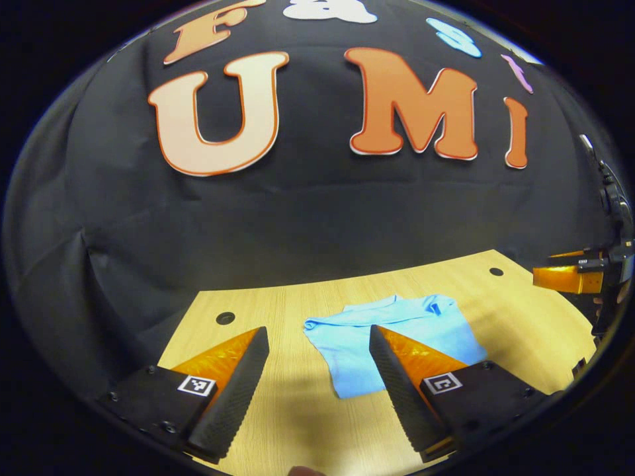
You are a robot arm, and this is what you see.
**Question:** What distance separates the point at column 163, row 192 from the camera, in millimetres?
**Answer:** about 397 mm

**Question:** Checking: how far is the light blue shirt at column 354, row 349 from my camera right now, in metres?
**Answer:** about 0.351 m

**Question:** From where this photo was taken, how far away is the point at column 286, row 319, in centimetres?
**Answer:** about 46.8 cm

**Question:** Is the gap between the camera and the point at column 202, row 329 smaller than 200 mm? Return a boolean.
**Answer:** false

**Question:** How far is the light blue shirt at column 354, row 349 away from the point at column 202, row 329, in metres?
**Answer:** about 0.368 m

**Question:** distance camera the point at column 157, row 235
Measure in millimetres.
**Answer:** about 432 mm

